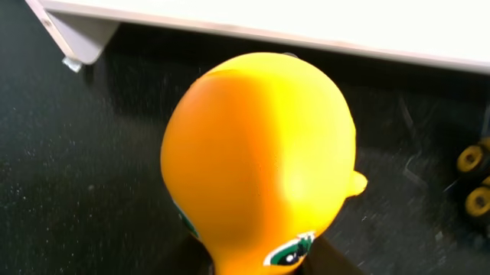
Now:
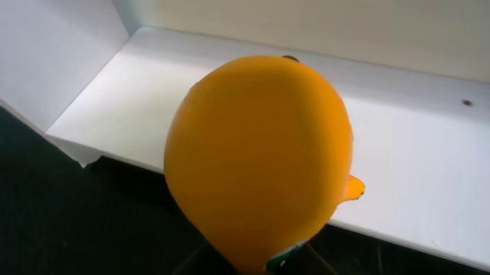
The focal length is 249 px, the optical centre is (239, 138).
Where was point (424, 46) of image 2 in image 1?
out of view
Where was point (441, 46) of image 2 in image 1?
out of view
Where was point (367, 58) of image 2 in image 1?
out of view
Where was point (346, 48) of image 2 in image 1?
out of view
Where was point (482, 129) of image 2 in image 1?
out of view
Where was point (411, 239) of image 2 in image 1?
[455, 52]
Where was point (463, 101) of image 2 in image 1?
out of view
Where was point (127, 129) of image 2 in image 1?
out of view
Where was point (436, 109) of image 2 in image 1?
out of view
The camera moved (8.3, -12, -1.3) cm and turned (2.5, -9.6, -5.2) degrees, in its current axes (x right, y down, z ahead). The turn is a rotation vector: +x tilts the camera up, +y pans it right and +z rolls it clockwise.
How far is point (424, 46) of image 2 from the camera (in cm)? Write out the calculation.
In image 1: out of view, so can't triangulate
Depth ≈ 24.9 cm
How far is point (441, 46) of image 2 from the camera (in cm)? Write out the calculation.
In image 1: out of view, so can't triangulate
Depth ≈ 24.4 cm
